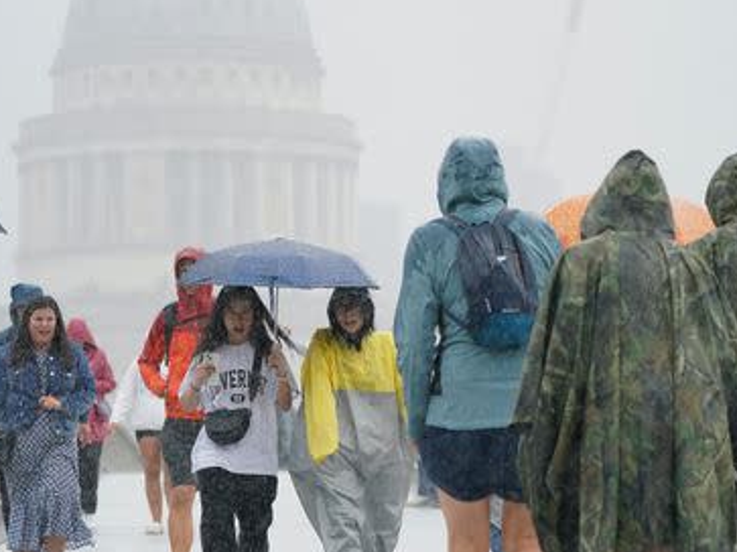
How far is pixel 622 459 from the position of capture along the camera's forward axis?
7.78m

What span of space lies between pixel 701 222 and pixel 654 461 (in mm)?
3175

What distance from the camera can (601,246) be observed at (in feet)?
25.8

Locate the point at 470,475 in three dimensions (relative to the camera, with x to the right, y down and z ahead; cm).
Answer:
(29, 58, 871)

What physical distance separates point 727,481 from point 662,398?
0.91 ft

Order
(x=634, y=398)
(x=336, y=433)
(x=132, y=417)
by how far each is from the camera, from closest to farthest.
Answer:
(x=634, y=398), (x=336, y=433), (x=132, y=417)

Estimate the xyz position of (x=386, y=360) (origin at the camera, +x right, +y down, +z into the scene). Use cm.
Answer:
(8, 35, 1260)

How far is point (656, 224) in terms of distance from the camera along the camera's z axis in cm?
798

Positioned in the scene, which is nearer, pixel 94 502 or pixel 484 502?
pixel 484 502

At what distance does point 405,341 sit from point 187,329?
18.0 ft

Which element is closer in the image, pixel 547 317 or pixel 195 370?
pixel 547 317

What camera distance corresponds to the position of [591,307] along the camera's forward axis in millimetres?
7849

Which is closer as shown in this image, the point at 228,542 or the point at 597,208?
the point at 597,208

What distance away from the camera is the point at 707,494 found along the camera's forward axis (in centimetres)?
773

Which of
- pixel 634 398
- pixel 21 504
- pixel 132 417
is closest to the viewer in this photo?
pixel 634 398

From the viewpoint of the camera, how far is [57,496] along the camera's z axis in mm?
15037

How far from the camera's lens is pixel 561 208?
1076 centimetres

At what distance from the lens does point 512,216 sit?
9018 millimetres

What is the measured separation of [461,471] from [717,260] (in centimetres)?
100

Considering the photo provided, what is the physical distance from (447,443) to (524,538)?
0.46 meters

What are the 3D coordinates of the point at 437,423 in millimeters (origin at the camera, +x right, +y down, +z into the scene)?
(202, 431, 8790)

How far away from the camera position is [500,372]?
8.81 m

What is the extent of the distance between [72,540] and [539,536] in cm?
748
